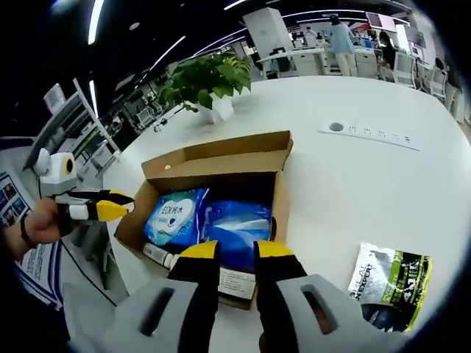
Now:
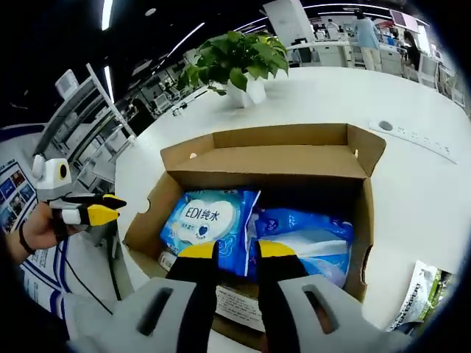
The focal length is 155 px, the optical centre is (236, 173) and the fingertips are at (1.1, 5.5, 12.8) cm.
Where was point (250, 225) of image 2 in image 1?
[205, 215]
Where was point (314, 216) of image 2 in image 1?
[250, 205]
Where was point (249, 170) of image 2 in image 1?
[205, 174]
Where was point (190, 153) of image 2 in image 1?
[165, 165]
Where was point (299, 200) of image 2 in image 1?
[238, 194]
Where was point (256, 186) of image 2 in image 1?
[207, 185]
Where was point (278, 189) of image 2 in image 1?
[222, 186]
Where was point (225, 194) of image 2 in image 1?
[188, 193]
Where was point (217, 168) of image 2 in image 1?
[181, 175]
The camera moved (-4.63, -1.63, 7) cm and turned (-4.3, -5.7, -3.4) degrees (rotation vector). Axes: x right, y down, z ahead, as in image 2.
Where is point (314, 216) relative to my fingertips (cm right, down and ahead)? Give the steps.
Same point in image 1: (250, 205)
Lens distortion: too large to triangulate
Estimated depth: about 13.6 cm
Right of the camera: about 7.8 cm
Down from the camera: about 4.2 cm
From the fingertips = (right, down, depth) - fingertips = (7.8, 4.2, 13.6) - (1.1, 5.5, 12.8) = (6.7, -1.3, 0.8) cm
If I closed now, would that point be between the fingertips? no
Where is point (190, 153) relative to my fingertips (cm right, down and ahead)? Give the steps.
Same point in image 1: (165, 165)
Lens distortion: small
Corrected for the turn = (165, 165) rotated by (4.3, 5.7, 3.4) degrees = (183, 150)
Shift in x = 183 - 190 = -7 px, too small to triangulate
Estimated depth: about 30.5 cm
Right of the camera: about -9.4 cm
Down from the camera: about -4.2 cm
From the fingertips = (right, down, depth) - fingertips = (-9.4, -4.2, 30.5) - (1.1, 5.5, 12.8) = (-10.5, -9.7, 17.7) cm
If I closed now, would that point be between the fingertips? no
